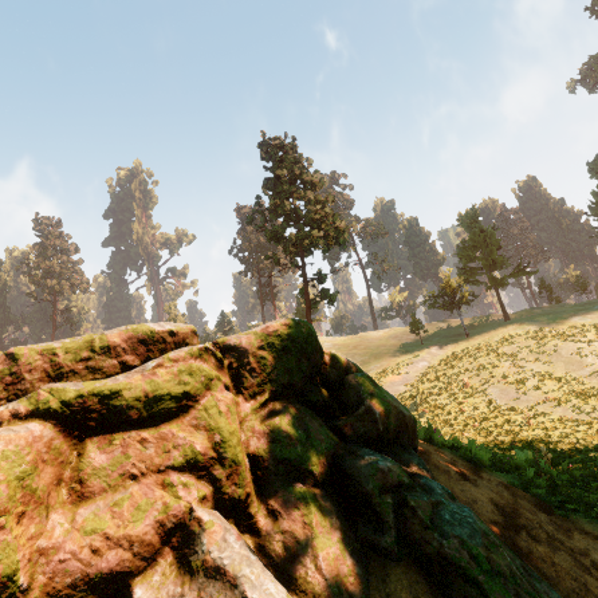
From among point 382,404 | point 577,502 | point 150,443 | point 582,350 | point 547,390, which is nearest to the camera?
point 150,443

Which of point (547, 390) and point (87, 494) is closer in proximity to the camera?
point (87, 494)

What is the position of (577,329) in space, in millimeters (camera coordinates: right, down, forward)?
(21786, 2309, 32715)

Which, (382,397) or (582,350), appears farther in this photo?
(582,350)

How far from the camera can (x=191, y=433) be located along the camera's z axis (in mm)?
5376

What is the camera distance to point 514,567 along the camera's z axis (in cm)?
526

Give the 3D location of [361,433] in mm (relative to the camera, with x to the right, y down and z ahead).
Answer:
(1043, 2189, 7104)

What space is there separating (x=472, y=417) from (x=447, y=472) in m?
18.1

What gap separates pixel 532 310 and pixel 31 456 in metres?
55.0

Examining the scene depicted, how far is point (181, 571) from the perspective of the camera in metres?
4.58

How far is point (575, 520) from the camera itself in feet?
26.7

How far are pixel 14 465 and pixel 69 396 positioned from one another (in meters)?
0.85

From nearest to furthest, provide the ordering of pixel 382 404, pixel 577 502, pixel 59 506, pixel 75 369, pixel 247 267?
pixel 59 506, pixel 75 369, pixel 382 404, pixel 577 502, pixel 247 267

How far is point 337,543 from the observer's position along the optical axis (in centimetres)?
538

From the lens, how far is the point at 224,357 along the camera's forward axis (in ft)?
21.3

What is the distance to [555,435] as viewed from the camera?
62.3ft

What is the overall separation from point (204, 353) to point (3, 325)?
86.5m

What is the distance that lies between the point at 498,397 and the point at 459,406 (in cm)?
239

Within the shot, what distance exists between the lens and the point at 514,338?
34.4 metres

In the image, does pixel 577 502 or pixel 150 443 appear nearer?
pixel 150 443

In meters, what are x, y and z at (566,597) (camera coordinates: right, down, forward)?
(3.59, 3.97, 5.79)

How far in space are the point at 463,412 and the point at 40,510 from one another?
24.7 meters

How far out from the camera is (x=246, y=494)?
549 centimetres
